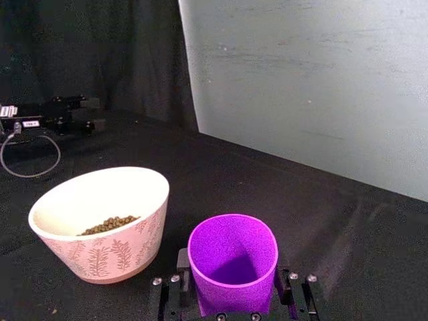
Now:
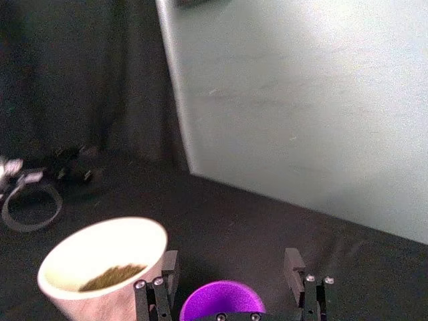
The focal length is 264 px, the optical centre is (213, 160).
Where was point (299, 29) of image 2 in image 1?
out of view
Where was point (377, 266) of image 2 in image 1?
[402, 230]
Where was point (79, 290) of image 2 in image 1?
[74, 235]
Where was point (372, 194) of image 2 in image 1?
[392, 164]
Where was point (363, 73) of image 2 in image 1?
[398, 25]
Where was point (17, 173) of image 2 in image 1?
[11, 119]
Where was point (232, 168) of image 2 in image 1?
[242, 133]
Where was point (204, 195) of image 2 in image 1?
[212, 153]
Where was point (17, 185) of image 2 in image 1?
[12, 131]
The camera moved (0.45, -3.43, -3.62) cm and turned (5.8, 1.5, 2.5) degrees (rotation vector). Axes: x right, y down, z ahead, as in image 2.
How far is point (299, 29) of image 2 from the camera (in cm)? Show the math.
Match in image 1: out of view, so can't triangulate
Depth ~ 67.8 cm
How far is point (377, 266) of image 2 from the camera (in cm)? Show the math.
Match in image 1: (402, 230)
Lens distortion: small
With the camera's turn undone = (402, 230) rotated by (-5.8, -1.5, -2.5) degrees = (401, 249)
Disparity in x = 401 - 377 = 24 px
Pixels from centre = 401 - 213 = 188 px
Depth = (focal length * move right - pixels from centre * move ahead) / disparity = (264 * 0.45 - 188 * (-3.62)) / 24 = (118.8 - (-680.56)) / 24 = 799.36 / 24 = 33.3 cm
